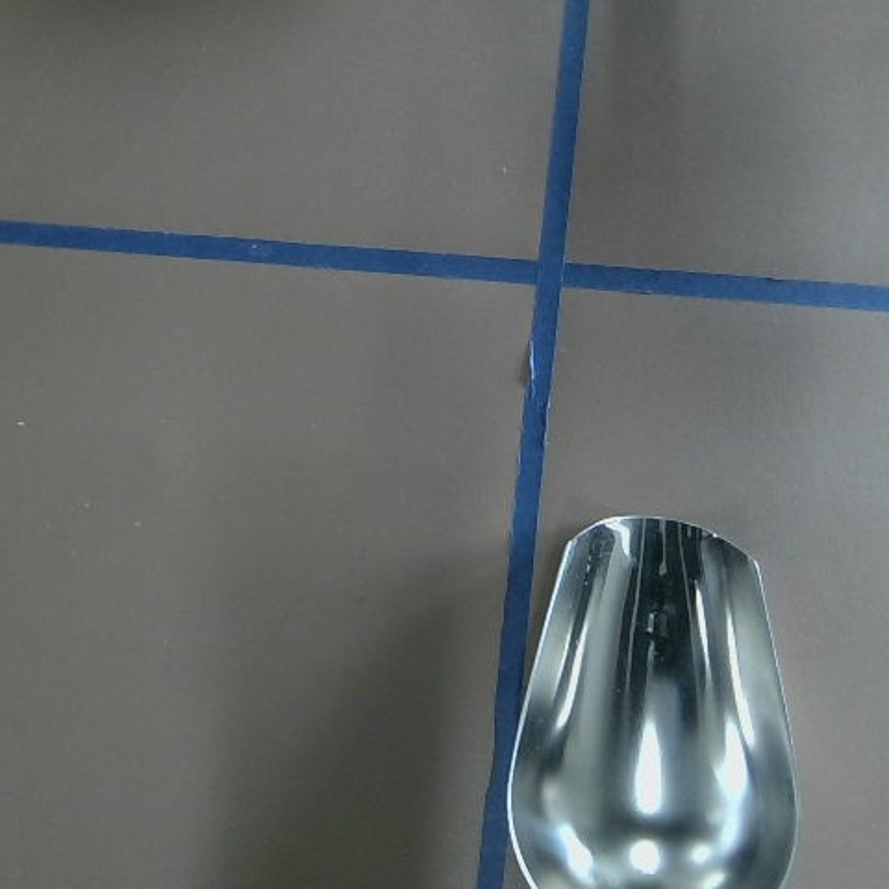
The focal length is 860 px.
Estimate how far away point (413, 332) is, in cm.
35.2
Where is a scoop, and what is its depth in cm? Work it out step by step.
Location: (651, 712)
Endpoints: (523, 702), (784, 702)
Size in the image = 784 − 523 = 261 px
True size ≈ 9.4 cm
Distance from the camera = focal length × true size / size in the image = 860 × 9.4 / 261 = 31.0 cm
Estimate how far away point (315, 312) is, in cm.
35.6
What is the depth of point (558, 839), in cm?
30.8
